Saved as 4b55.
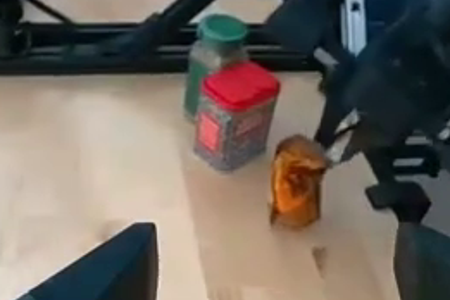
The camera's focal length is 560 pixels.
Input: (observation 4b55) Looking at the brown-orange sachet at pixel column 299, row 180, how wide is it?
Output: around 4.1 cm
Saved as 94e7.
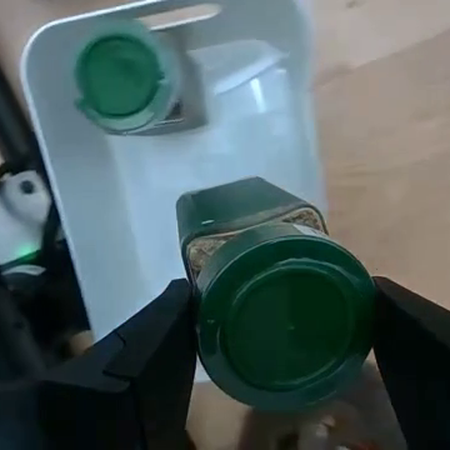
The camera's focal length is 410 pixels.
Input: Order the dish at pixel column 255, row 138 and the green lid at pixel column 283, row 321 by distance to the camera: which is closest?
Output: the green lid
